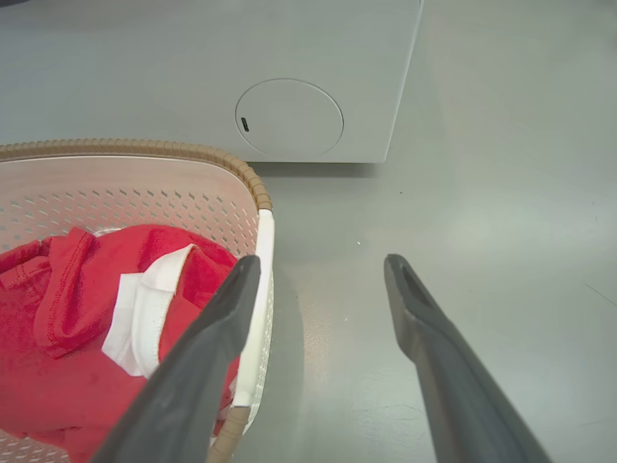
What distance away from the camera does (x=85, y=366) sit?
244 mm

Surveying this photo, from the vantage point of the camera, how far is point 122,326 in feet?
0.756

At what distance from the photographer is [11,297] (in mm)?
263

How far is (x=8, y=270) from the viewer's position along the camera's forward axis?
27.1cm

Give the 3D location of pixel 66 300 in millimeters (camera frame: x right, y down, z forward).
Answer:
(-192, 55, 260)

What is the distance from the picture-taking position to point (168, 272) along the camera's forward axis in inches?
9.77

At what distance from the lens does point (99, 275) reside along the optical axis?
275mm

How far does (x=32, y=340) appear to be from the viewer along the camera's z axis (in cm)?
25.6

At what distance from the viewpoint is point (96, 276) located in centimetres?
27.5

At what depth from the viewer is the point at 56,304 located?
0.839 ft
